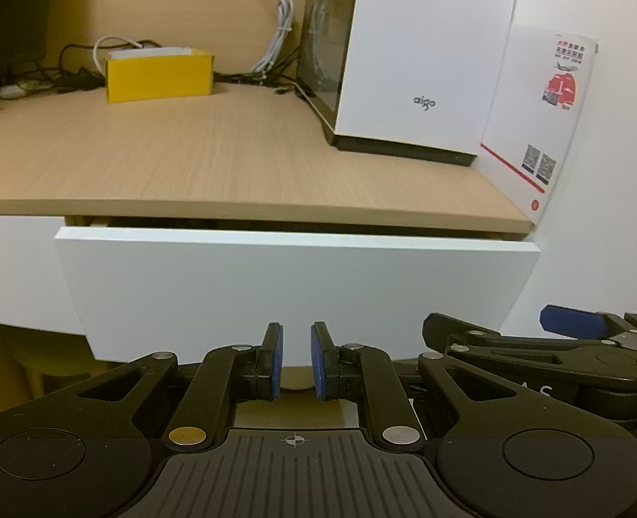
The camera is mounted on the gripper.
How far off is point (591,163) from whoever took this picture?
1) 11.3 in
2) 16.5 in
1
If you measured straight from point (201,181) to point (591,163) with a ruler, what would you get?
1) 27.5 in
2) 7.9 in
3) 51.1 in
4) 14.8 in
4
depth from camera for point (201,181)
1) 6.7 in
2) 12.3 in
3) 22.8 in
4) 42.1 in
2
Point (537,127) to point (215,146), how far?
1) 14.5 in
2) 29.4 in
1
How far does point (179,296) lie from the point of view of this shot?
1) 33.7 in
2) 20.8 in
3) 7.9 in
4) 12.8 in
4
